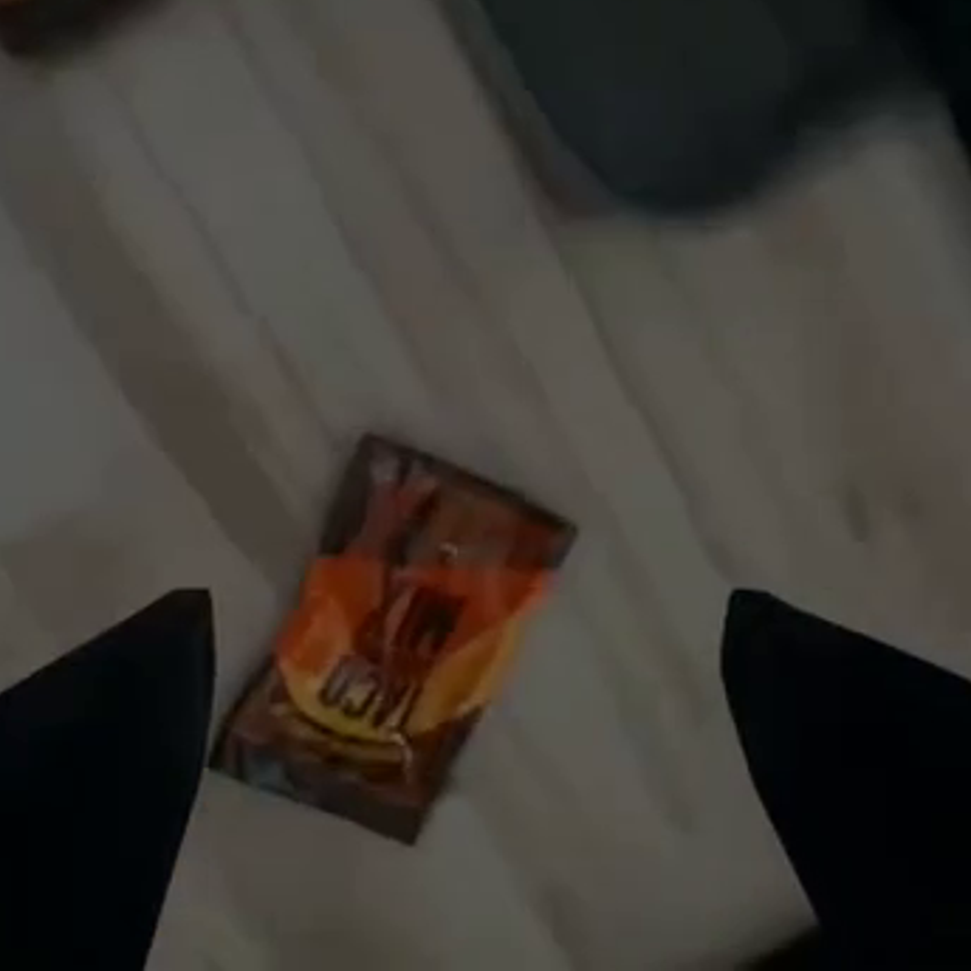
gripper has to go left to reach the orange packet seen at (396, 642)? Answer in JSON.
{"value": true}
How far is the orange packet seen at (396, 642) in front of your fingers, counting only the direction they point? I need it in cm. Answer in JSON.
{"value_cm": 16.2}
